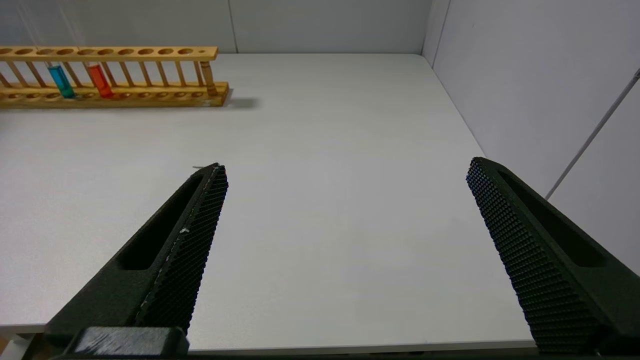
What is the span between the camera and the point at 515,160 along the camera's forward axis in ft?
1.427

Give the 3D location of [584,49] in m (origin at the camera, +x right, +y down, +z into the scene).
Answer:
(0.270, -0.139, 0.333)

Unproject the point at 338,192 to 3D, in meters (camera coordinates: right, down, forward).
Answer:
(0.020, 0.011, 0.409)

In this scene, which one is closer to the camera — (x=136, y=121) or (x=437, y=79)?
(x=136, y=121)

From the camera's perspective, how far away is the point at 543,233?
85 mm

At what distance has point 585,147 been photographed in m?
0.329

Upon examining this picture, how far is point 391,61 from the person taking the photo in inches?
30.54

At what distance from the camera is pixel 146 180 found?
0.384 m

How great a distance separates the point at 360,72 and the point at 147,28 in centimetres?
47.9

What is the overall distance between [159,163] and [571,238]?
17.15 inches

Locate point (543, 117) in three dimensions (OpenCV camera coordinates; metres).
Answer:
(0.264, -0.080, 0.386)

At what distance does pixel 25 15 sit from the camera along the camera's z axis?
0.665 metres

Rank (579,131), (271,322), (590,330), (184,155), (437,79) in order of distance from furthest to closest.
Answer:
1. (437,79)
2. (184,155)
3. (579,131)
4. (271,322)
5. (590,330)

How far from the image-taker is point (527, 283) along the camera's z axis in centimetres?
8.7

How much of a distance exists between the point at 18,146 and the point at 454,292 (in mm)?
541

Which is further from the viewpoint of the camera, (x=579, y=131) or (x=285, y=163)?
(x=285, y=163)

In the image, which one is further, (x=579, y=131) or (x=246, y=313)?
(x=579, y=131)

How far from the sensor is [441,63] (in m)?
0.682

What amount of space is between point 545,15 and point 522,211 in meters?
0.417

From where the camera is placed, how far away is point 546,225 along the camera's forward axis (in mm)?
93

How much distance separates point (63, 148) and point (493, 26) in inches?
24.89

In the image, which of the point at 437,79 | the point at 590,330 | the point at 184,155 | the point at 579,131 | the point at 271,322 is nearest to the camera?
the point at 590,330

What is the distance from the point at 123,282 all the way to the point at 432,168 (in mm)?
450
